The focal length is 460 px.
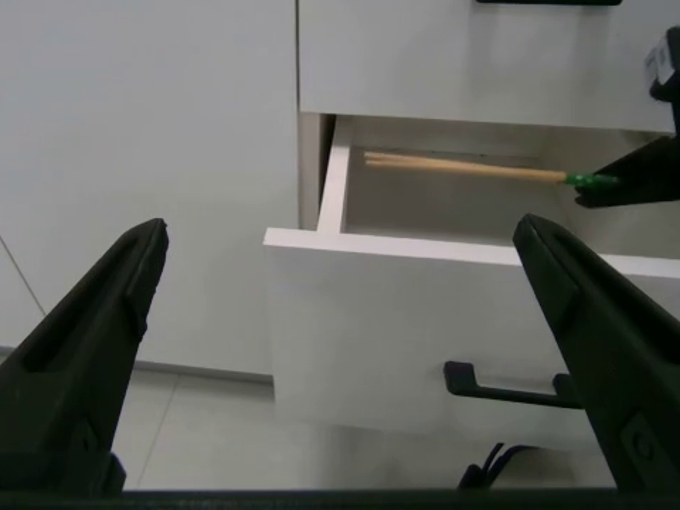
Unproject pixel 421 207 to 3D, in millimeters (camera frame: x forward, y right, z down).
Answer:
(592, 102, -60)

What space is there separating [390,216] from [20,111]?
0.410 metres

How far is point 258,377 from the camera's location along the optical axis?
2.340 ft

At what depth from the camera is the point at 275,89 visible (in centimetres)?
40.0

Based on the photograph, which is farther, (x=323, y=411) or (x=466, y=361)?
(x=323, y=411)

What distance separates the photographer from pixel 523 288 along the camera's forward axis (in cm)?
28.7

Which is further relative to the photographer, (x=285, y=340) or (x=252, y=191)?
(x=252, y=191)

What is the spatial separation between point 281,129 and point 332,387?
23.4 cm

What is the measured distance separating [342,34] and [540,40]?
6.08 inches

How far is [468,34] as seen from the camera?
0.367 m

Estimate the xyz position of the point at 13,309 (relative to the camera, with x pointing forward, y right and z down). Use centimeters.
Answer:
(61.3, -45.8, 7.7)

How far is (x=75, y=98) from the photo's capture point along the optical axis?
414mm

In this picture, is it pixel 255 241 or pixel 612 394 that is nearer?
pixel 612 394

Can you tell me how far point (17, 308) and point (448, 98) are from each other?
61.6cm

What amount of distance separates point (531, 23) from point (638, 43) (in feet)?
0.276

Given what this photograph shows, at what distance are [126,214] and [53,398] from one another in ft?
1.540

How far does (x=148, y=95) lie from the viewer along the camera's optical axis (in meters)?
0.408

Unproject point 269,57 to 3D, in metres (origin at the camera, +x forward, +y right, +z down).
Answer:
(0.383, -0.059, -0.165)

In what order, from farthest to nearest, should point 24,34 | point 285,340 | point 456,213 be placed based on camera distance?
point 456,213 → point 24,34 → point 285,340

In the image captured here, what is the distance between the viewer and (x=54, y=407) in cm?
6.9

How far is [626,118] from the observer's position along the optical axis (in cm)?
40.4

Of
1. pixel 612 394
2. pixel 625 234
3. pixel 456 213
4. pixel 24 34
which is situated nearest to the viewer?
pixel 612 394

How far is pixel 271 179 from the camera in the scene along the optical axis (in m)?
0.456
